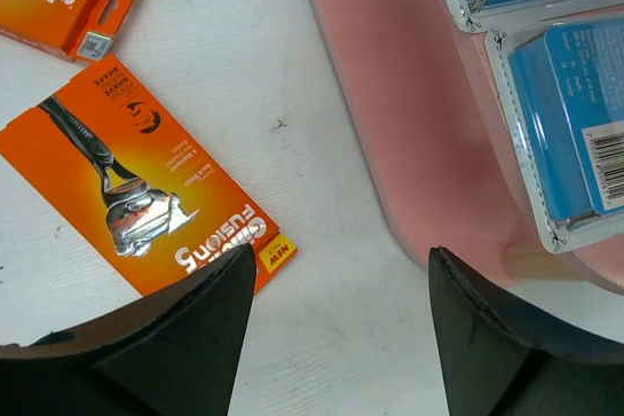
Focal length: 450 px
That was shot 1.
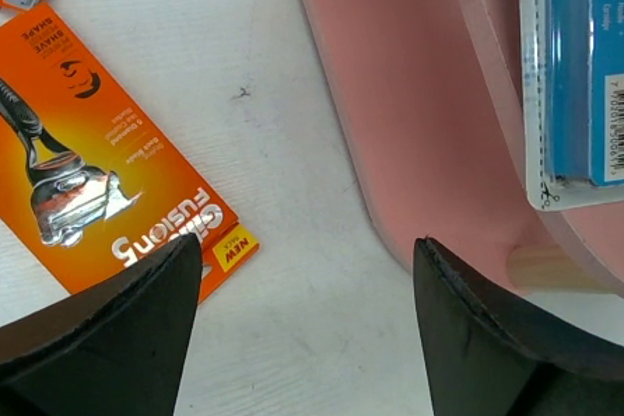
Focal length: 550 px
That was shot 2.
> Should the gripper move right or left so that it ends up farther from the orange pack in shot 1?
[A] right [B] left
A
